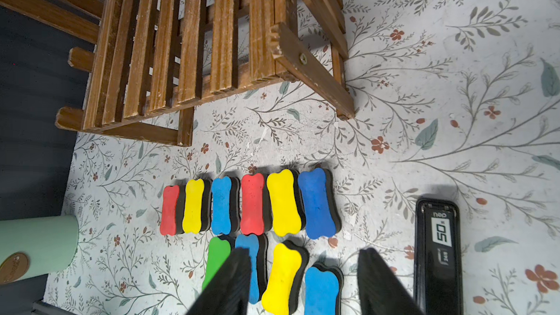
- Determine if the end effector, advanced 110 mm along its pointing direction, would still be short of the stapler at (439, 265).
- No.
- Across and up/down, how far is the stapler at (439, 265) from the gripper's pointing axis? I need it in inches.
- Shift 4.2 in right and 3.8 in down.
